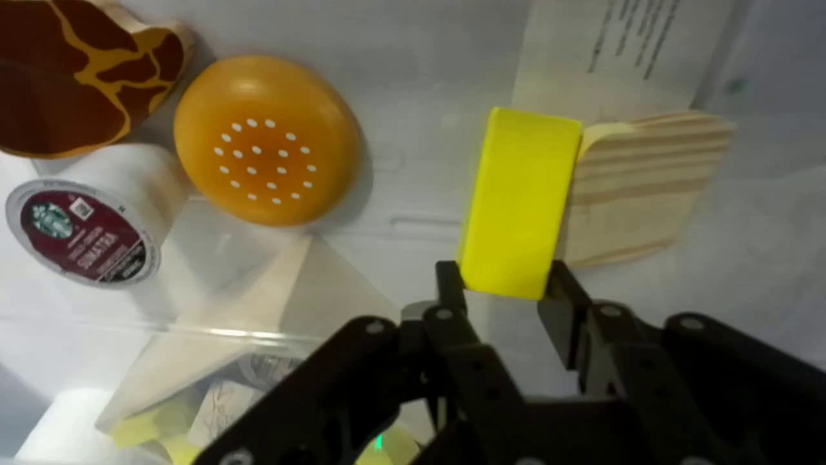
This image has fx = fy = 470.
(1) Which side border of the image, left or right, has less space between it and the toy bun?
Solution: left
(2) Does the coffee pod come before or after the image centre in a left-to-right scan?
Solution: before
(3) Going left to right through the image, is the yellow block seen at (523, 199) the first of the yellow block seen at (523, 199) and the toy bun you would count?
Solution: no
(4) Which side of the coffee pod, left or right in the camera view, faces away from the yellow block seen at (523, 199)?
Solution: left
